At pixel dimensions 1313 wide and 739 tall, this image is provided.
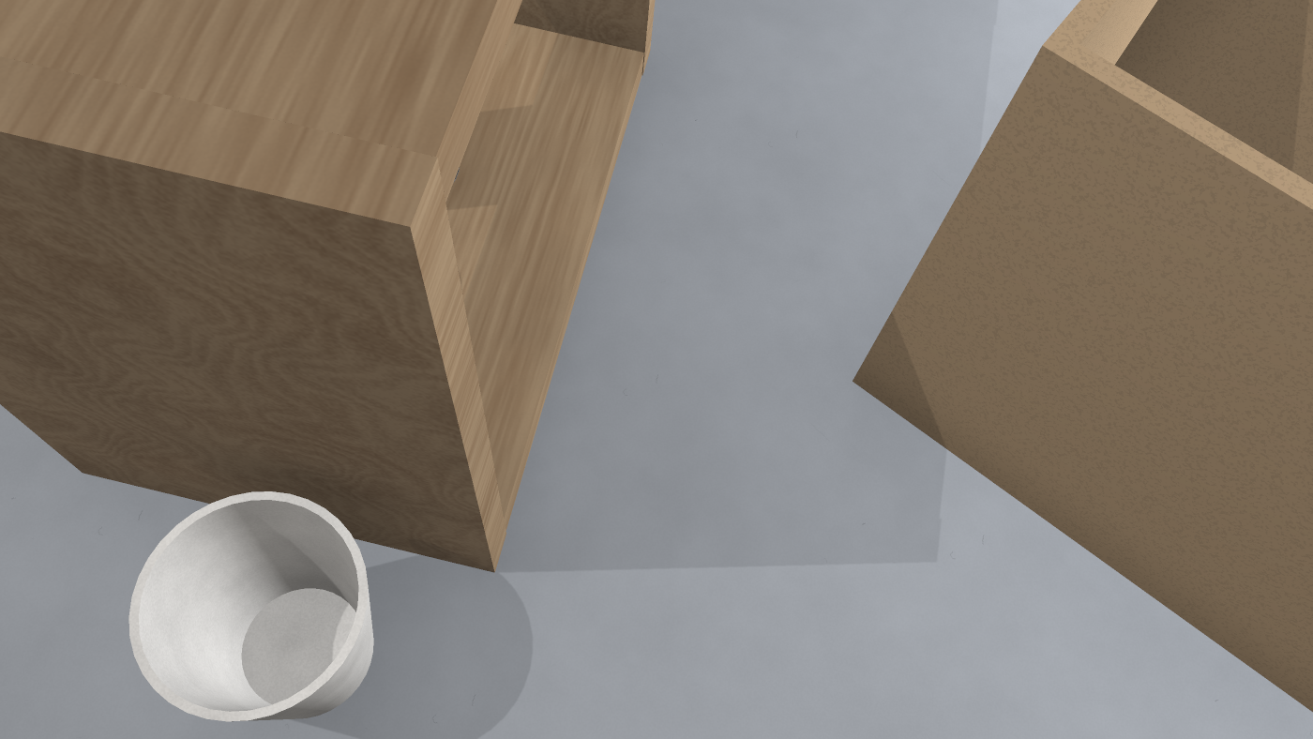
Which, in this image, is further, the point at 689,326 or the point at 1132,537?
the point at 689,326

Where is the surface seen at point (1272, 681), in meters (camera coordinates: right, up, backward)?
(0.256, -0.130, -0.444)

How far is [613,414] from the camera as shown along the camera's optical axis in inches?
18.75

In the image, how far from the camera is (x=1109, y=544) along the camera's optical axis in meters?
0.450

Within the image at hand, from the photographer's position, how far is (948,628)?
0.445m

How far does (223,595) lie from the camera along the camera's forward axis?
397 millimetres

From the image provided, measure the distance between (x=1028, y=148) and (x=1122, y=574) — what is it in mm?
225

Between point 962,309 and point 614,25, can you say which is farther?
point 614,25

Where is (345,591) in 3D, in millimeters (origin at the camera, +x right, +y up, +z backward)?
(-121, -87, -417)

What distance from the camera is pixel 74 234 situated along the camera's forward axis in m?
0.244

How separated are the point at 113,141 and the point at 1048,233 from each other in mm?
268

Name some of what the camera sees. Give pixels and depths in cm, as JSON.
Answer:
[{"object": "cup", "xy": [254, 610], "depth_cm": 42.1}]

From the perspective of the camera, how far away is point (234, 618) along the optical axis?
16.12 inches

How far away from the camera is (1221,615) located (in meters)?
0.434

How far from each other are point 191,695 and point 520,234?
0.239m

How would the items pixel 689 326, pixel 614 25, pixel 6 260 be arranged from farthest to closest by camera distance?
1. pixel 614 25
2. pixel 689 326
3. pixel 6 260

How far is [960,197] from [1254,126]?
221 millimetres

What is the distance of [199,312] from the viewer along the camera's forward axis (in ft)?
0.880
